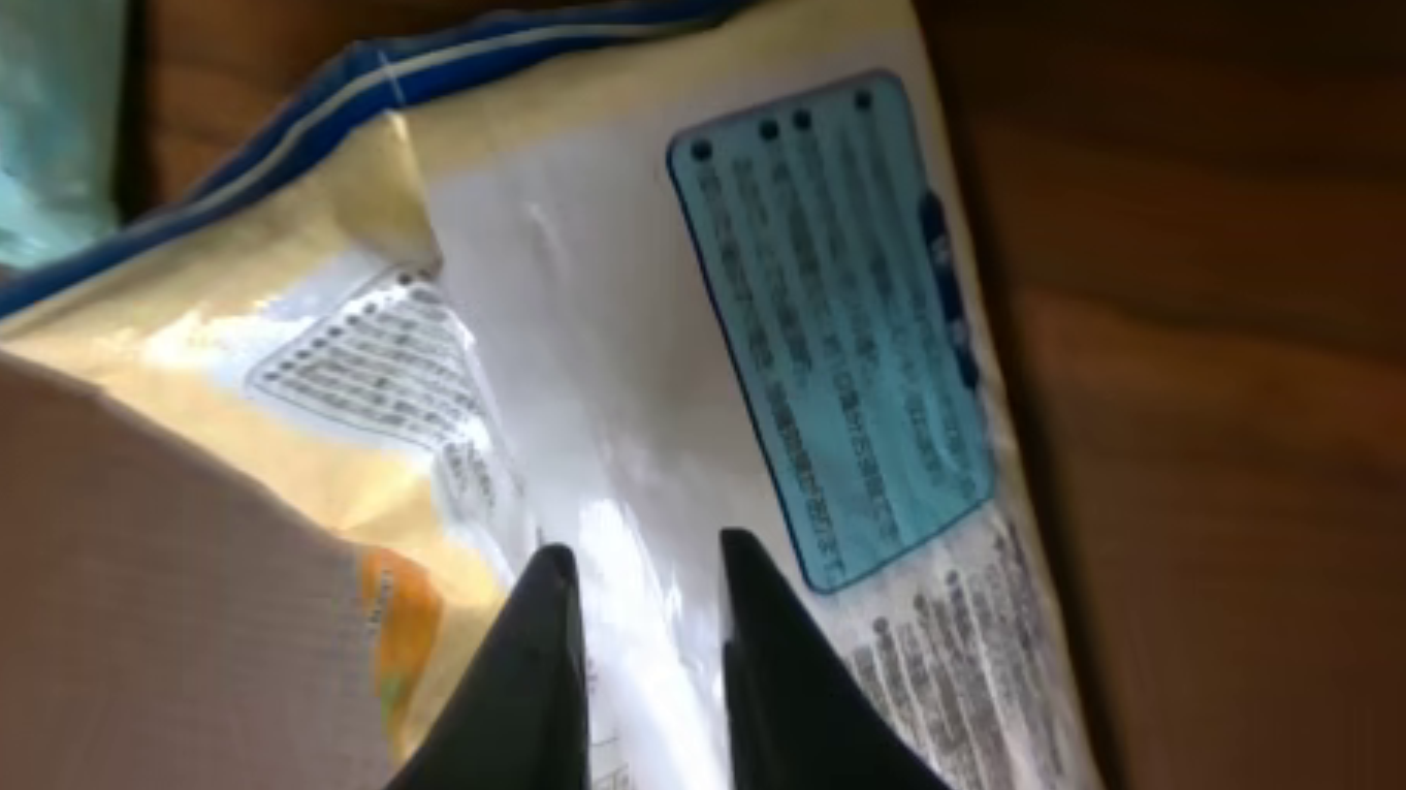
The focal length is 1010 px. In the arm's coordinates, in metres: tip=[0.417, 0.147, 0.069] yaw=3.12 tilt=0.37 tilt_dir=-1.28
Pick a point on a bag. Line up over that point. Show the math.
Bag: pixel (555, 305)
Where the gripper would land: (646, 529)
Offset right in the image ≈ -0.011 m
Offset up in the image ≈ 0.028 m
Image right, in the arm's axes = (cos(yaw), sin(yaw)) = (cos(3.12), sin(3.12)) = (-1.000, 0.022)
Image up, in the arm's axes = (-sin(yaw), cos(yaw)) = (-0.022, -1.000)
Move = offset right × image right + offset up × image up = -0.011 × (-1.000, 0.022) + 0.028 × (-0.022, -1.000) = (0.010, -0.028) m
Target = tip + move = (0.417, 0.147) + (0.010, -0.028) = (0.427, 0.119) m
Distance to move = √(0.010² + (-0.028)²) = 0.030 m
Lined up before the move (within 0.02 m)? 0.030 ≥ 0.02, so no
